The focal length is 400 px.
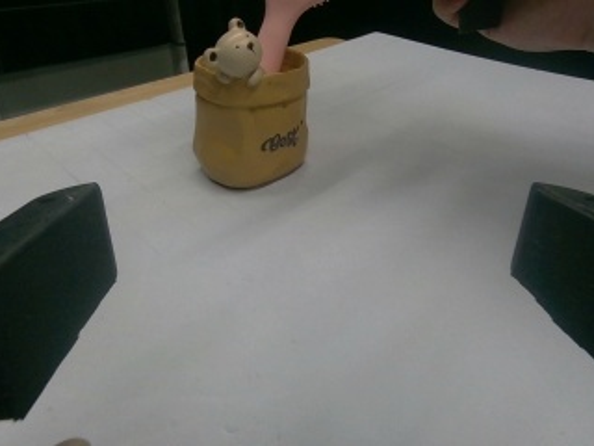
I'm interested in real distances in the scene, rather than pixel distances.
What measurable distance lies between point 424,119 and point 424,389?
287 millimetres

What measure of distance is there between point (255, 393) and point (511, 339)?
12.2 centimetres

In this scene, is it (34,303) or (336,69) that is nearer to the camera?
(34,303)

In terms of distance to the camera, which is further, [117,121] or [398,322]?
[117,121]

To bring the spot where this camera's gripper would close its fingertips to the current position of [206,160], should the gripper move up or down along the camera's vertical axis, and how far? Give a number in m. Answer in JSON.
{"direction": "up", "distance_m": 0.039}

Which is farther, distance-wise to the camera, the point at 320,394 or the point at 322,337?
the point at 322,337

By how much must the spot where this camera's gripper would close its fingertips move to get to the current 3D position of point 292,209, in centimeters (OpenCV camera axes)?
(-0.7, -0.5, 16.2)

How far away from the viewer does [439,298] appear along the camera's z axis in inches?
8.25

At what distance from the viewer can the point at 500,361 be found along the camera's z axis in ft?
0.590

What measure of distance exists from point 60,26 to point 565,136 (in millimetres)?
1700

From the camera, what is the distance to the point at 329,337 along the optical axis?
0.188 meters

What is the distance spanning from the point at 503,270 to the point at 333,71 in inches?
13.96

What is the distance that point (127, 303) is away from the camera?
0.661ft

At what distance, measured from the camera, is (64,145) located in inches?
13.21

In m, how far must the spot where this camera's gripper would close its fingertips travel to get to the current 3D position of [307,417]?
0.095

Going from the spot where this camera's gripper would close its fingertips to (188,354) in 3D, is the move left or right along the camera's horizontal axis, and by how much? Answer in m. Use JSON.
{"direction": "left", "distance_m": 0.052}

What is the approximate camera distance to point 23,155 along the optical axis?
0.321 metres

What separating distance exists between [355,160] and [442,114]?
0.139 m

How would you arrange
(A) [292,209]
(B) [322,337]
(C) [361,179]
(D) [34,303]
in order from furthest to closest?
(C) [361,179] > (A) [292,209] > (B) [322,337] > (D) [34,303]

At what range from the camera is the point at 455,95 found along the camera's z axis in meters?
0.442

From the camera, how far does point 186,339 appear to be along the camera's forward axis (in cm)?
18.6

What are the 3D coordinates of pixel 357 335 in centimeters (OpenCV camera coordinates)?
(2.8, 5.3, 18.9)

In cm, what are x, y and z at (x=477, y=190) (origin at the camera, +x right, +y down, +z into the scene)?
(13.1, -2.4, 29.2)

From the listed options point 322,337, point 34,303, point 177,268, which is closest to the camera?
point 34,303

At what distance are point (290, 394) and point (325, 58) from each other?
1.586 feet

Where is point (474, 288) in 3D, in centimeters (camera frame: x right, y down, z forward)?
(9.4, 3.5, 21.5)

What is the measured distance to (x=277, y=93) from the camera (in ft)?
0.835
